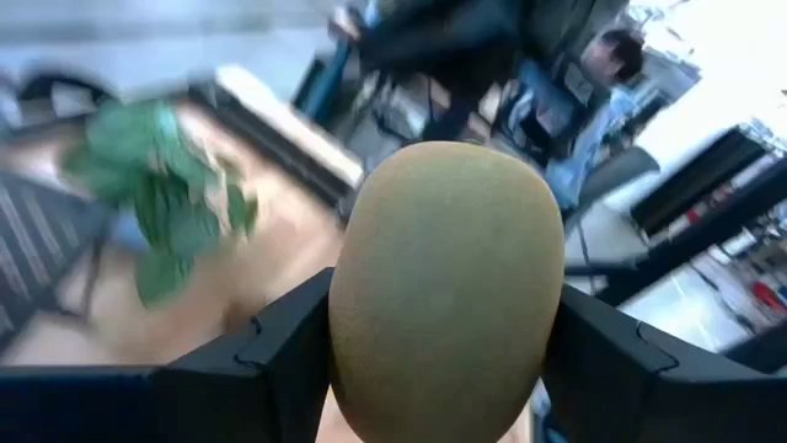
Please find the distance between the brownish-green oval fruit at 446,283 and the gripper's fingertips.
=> 1.4 in away.
